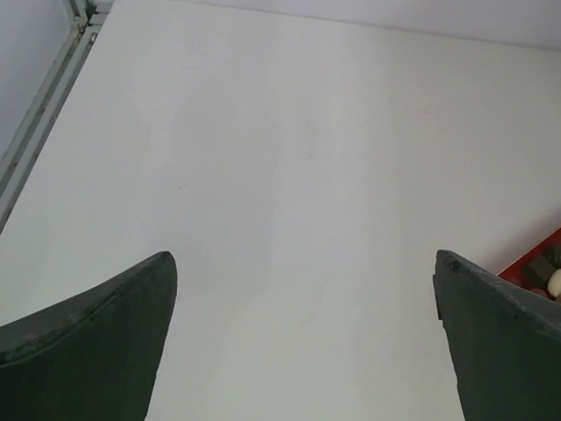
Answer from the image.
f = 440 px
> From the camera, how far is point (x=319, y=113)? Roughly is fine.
22 in
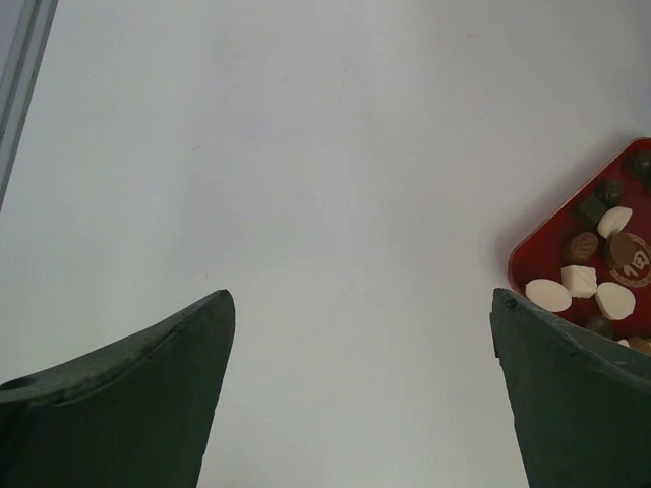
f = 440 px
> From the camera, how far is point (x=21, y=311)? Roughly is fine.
15 in
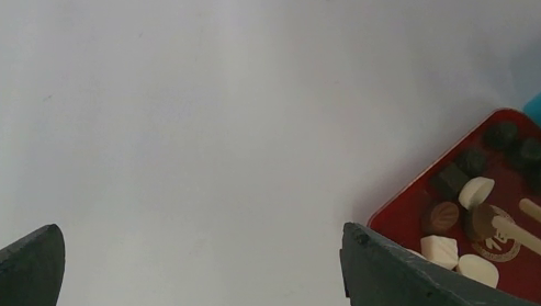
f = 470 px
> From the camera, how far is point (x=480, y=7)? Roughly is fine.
23 in
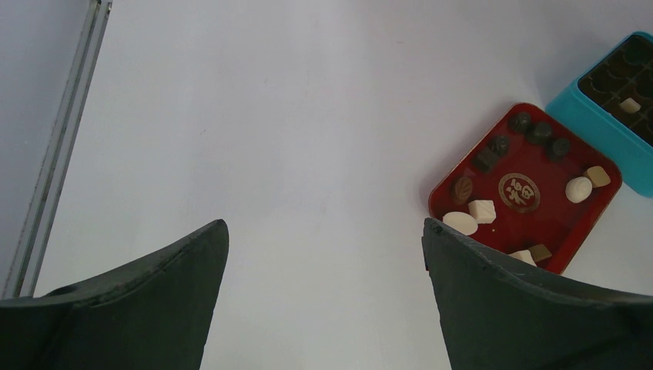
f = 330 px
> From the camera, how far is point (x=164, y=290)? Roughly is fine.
4 in
